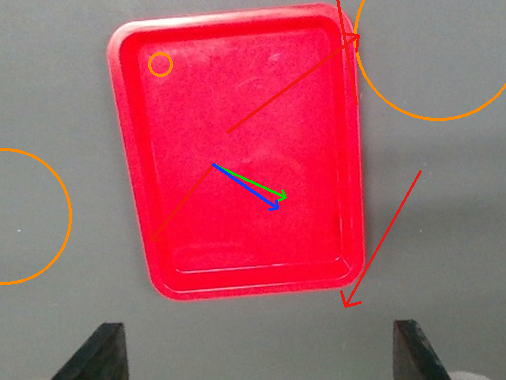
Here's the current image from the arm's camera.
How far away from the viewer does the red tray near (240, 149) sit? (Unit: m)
About 0.548m.

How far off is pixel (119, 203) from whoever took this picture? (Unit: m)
About 0.581m.

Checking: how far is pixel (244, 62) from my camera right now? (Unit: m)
About 0.517m.

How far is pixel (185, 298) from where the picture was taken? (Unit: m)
About 0.589m.

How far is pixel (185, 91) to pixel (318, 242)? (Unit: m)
About 0.246m.

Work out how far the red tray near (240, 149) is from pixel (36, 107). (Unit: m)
About 0.241m.

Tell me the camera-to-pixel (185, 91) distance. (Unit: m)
About 0.532m.

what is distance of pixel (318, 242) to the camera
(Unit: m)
About 0.578m.

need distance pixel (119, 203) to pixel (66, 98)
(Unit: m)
About 0.138m.

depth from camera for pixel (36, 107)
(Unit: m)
About 0.550m.

